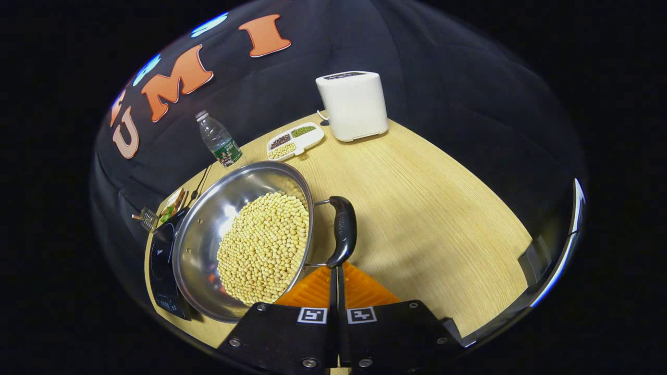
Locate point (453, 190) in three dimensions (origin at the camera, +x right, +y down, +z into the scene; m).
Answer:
(0.175, -0.002, 0.200)

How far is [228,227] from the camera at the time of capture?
0.265 m

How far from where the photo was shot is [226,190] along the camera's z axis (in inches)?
10.82

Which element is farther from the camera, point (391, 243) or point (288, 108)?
point (288, 108)

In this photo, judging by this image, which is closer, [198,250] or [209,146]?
[198,250]

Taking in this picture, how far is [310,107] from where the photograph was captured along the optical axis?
624 millimetres

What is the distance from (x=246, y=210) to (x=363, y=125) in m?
0.290

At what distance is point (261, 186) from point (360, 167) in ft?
0.596

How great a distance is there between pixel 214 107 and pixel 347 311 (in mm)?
759

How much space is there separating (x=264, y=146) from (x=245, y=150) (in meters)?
0.105

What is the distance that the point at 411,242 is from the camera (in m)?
0.174

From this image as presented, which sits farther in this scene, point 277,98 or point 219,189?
point 277,98

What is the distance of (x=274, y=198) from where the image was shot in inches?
10.65

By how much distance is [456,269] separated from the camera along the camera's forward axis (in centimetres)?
13.0

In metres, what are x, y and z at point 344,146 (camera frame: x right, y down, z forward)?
(0.023, -0.111, 0.345)

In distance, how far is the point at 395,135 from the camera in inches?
12.72

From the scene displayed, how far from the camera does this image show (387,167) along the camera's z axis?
10.52 inches

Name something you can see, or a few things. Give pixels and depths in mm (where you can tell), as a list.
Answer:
- white appliance [355,104]: 269 mm
- water bottle [219,139]
- steel pot [209,229]: 249 mm
- black induction cooktop [161,260]
